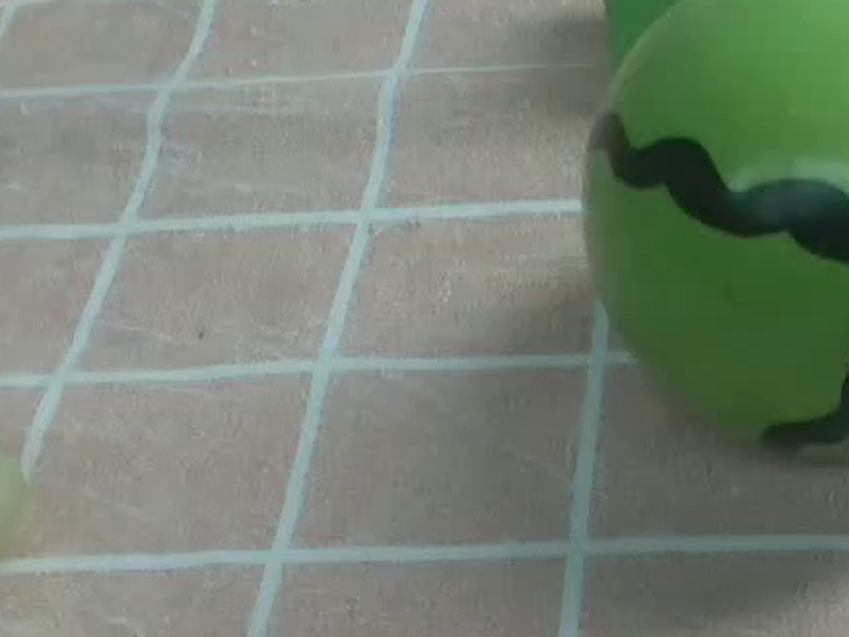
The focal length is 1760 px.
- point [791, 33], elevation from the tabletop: 77 mm
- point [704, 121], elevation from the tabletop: 70 mm
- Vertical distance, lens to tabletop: 224 mm
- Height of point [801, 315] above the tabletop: 51 mm
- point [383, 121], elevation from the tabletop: 0 mm
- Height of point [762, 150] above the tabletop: 69 mm
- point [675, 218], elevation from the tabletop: 59 mm
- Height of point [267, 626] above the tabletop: 0 mm
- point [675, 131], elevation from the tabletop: 68 mm
